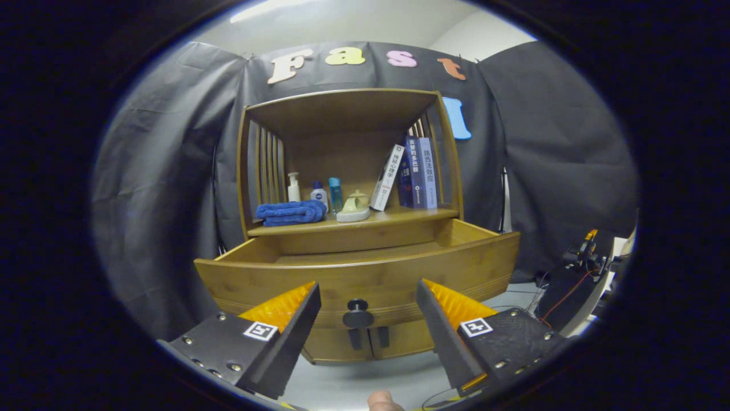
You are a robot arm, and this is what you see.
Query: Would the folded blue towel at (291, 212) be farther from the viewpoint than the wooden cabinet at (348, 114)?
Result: No.
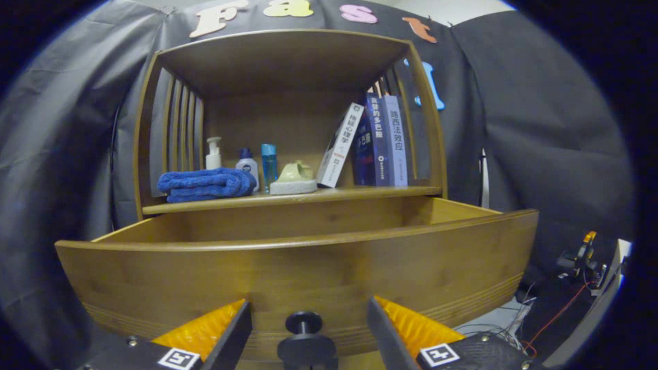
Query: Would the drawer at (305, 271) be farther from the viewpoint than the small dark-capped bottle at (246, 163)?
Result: No.
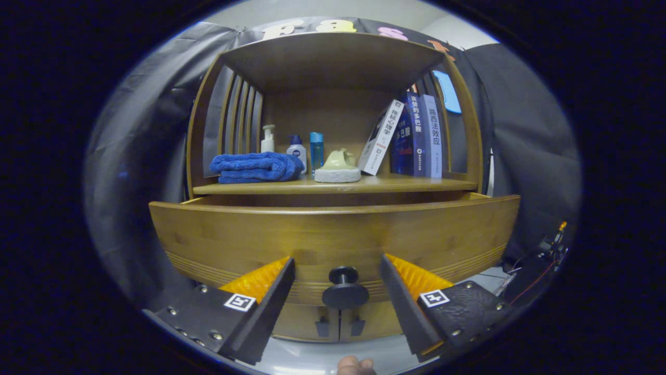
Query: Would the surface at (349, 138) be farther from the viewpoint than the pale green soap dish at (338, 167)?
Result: Yes.
